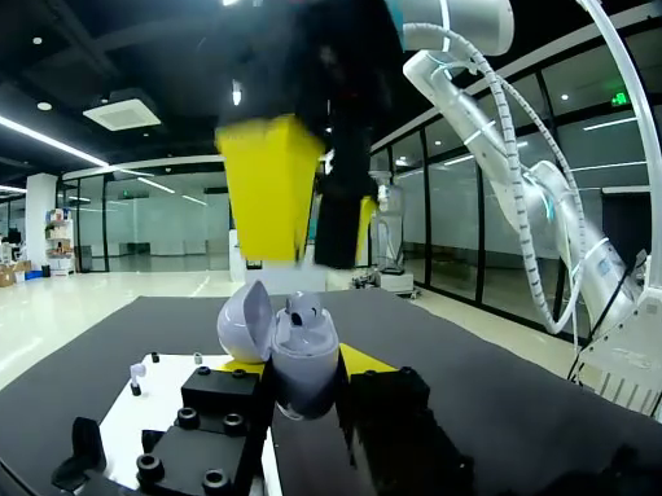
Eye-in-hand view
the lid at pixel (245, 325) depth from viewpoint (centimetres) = 8.9
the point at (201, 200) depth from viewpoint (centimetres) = 459.5
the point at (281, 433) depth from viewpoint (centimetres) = 19.2
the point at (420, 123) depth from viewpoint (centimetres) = 346.1
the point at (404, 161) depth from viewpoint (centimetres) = 403.9
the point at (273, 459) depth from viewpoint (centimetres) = 15.6
